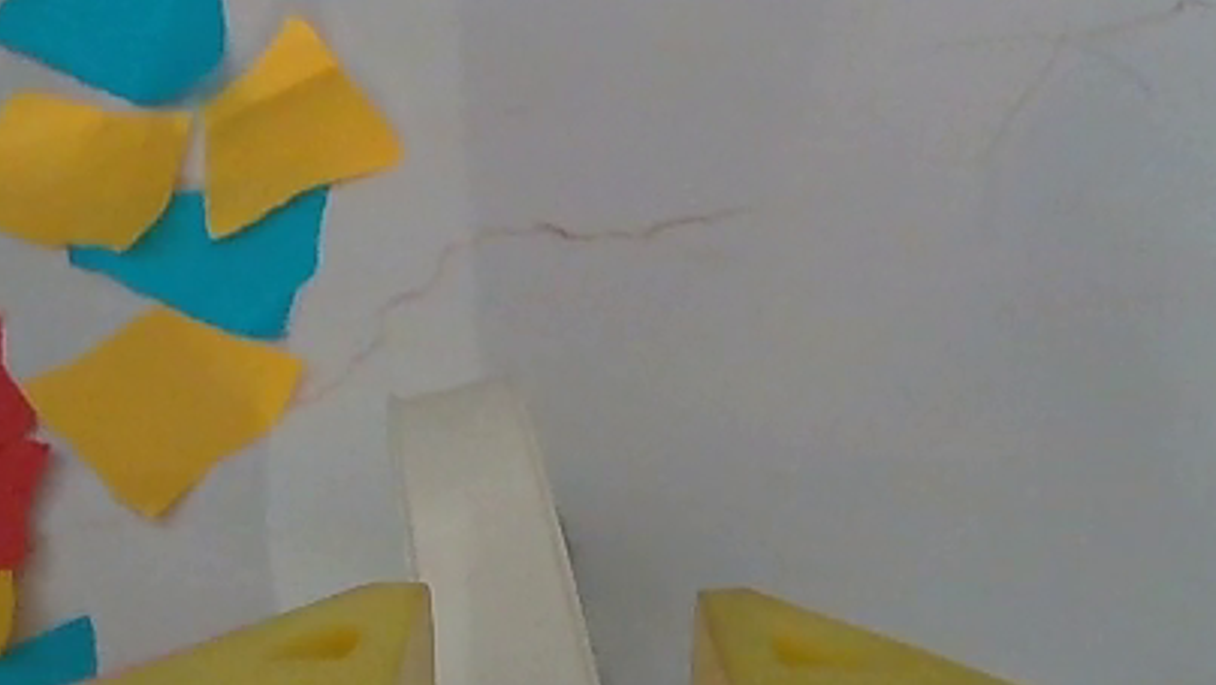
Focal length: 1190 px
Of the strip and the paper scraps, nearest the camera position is the strip.
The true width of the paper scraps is four centimetres.
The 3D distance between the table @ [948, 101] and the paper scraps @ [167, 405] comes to twenty-one centimetres.
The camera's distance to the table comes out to thirty-one centimetres.
